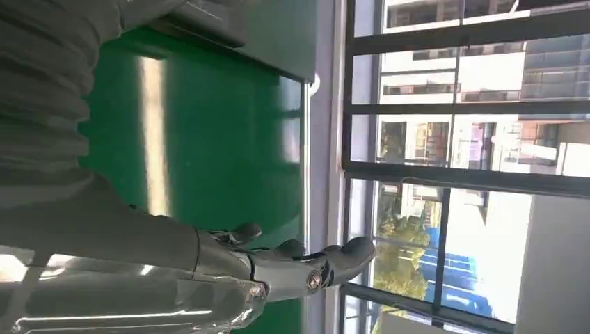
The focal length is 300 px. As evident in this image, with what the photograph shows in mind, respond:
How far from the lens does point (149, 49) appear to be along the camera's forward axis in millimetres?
380

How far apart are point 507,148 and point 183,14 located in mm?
2226

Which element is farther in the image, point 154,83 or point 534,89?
point 534,89

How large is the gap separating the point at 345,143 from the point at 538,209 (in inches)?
51.86

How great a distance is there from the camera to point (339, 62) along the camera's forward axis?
2275 mm

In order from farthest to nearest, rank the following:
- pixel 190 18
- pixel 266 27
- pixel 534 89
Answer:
pixel 534 89 > pixel 266 27 > pixel 190 18

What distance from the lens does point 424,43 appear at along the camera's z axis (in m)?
2.112

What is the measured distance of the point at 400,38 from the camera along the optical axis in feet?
7.152

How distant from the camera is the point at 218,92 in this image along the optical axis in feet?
1.621

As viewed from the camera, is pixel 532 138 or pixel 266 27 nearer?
pixel 266 27

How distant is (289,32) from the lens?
610 mm

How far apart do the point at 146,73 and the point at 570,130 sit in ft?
7.687

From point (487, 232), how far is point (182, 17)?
231.4cm

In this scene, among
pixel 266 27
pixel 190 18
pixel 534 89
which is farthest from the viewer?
pixel 534 89

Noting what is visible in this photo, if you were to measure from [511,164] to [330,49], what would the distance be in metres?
1.488

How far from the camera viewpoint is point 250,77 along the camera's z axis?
56.1 cm

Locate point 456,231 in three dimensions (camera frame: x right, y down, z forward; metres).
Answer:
(1.147, 0.445, 2.137)

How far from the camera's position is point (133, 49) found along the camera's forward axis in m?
0.362

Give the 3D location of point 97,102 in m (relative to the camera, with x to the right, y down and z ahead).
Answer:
(-0.220, -0.074, 0.331)

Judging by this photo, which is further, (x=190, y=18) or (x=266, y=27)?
(x=266, y=27)

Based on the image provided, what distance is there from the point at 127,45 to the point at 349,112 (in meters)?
2.166

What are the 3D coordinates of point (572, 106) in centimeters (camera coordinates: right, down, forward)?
(167.0, -37.5, 179.4)

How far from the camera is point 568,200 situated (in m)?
1.724
